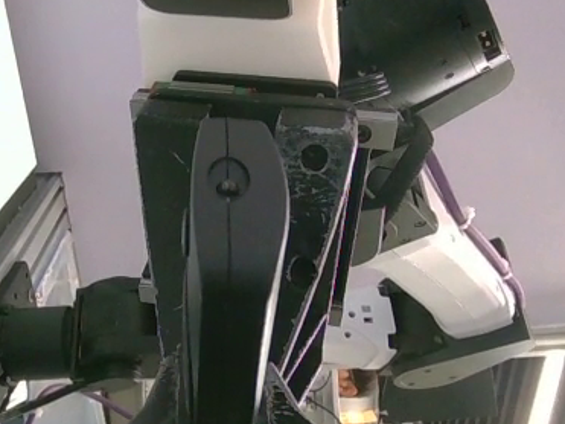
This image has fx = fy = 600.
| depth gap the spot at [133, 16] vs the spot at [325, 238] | 51.4 centimetres |
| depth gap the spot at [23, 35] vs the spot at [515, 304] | 21.4 centimetres |
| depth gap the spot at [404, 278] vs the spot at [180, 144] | 23.8 centimetres |
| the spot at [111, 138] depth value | 74.4 centimetres |
